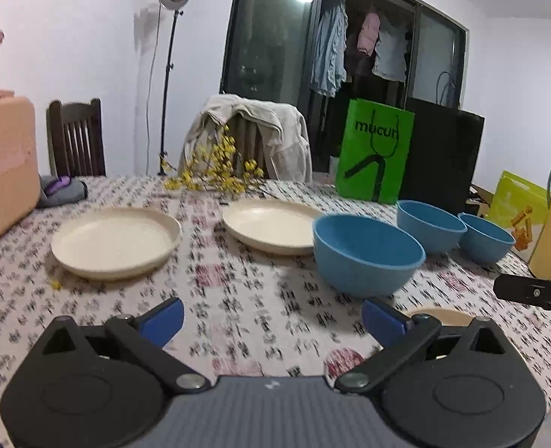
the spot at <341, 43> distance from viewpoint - 94.0 inches
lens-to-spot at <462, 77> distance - 86.5 inches
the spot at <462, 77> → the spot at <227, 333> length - 129.2 inches
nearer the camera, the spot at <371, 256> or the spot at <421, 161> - the spot at <371, 256>
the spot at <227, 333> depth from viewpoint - 10.4 inches
